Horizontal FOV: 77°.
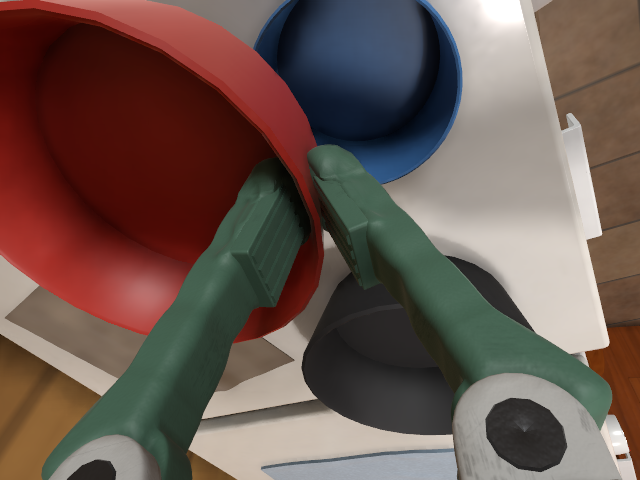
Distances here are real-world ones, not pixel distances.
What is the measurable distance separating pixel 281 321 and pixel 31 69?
12.3 centimetres

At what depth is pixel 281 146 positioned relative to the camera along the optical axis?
4.00 inches

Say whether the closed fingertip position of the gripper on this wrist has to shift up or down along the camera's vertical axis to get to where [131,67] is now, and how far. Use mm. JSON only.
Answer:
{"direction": "up", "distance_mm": 40}

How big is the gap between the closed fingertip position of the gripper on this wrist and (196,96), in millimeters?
49

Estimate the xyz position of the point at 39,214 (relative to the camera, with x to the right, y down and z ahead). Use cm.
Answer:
(-11.5, -1.0, 16.6)

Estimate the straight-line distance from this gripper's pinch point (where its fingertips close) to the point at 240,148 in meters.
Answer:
0.032

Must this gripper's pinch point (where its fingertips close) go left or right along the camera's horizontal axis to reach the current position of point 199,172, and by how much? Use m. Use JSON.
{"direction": "left", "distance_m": 0.043}

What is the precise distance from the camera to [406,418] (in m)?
0.364

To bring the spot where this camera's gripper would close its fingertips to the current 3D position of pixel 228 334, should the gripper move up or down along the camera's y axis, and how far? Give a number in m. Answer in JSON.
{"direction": "down", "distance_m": 0.040}

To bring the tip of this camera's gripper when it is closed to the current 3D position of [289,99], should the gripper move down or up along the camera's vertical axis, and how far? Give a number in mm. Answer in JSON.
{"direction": "up", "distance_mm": 27}

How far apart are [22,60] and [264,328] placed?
0.401 feet

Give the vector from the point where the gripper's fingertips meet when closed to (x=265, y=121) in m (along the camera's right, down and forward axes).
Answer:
(-0.009, -0.012, -0.036)

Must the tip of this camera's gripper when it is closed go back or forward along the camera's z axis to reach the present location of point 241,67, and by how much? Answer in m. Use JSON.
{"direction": "back", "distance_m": 0.026}

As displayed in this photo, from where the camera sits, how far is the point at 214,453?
0.613 meters

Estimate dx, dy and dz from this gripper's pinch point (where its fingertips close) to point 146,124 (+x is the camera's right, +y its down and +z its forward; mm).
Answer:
(-60, -25, 13)

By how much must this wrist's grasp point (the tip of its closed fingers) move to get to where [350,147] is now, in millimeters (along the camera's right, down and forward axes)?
(22, -37, 104)

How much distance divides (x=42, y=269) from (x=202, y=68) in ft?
0.410

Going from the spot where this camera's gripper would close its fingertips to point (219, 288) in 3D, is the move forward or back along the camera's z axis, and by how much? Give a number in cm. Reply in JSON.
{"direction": "back", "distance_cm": 3.9}

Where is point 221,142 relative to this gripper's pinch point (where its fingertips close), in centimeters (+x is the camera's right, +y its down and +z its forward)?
(-3.2, -1.8, 1.3)

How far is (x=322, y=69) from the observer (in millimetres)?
218
